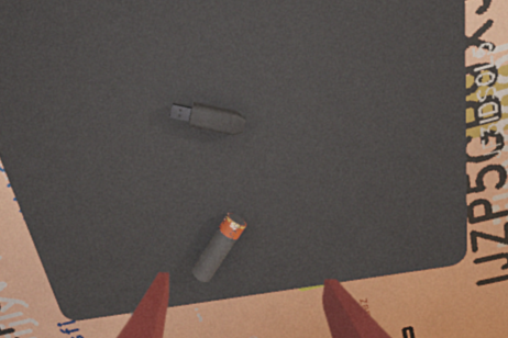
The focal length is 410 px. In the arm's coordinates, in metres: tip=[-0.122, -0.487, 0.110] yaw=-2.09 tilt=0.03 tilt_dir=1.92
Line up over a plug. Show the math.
Plug: pixel (210, 117)
Where the gripper would land: (233, 131)
Offset right in the picture ≈ -0.014 m
Offset up in the picture ≈ 0.008 m
Picture right, in the arm's axes = (cos(yaw), sin(yaw)) = (cos(-2.09), sin(-2.09)) = (-0.496, -0.868)
Picture up, in the arm's axes = (-sin(yaw), cos(yaw)) = (0.868, -0.496)
Move = offset right · picture right + offset up · picture up = -0.014 · (-0.496, -0.868) + 0.008 · (0.868, -0.496) = (0.014, 0.008) m
New position = tip + move = (-0.122, -0.487) + (0.014, 0.008) = (-0.108, -0.479) m
Distance to move = √(0.014² + 0.008²) = 0.016 m
Already lined up (within 0.02 m)? 0.016 < 0.02, so yes
